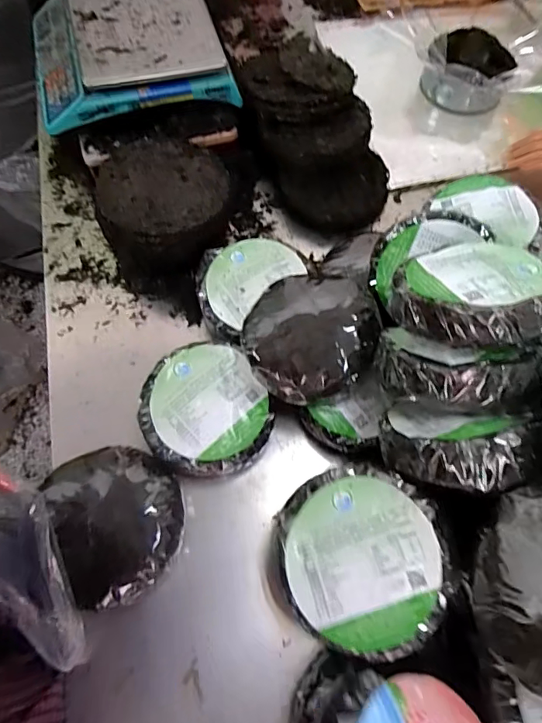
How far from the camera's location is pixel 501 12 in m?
1.148

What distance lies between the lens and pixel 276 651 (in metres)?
0.594

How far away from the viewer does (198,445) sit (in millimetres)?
620

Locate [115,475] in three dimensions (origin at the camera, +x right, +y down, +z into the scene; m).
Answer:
(-0.186, 0.133, 0.608)

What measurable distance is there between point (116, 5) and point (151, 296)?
550 mm

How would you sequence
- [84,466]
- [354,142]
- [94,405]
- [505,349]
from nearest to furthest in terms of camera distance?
[505,349] → [84,466] → [94,405] → [354,142]

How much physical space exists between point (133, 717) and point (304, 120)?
2.888 ft

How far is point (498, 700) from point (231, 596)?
307mm

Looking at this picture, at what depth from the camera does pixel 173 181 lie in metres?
0.730

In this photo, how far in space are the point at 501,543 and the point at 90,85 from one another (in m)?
0.857

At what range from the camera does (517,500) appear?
437mm

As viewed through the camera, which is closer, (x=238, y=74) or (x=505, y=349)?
(x=505, y=349)

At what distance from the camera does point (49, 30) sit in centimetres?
89.1

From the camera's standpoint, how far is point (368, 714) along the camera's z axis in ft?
1.457

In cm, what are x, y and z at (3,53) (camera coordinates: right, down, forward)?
(-62.3, -72.6, 110.5)

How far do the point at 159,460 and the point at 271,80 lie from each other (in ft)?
2.172

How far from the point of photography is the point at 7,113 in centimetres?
123.0

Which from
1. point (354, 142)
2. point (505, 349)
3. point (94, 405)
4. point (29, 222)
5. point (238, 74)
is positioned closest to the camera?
point (505, 349)

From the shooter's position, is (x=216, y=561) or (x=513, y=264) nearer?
(x=513, y=264)

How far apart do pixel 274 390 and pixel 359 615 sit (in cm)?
26.1

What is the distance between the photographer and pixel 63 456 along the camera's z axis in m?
0.674

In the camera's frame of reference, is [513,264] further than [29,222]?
No

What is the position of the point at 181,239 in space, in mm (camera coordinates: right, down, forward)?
(-129, -182, 693)
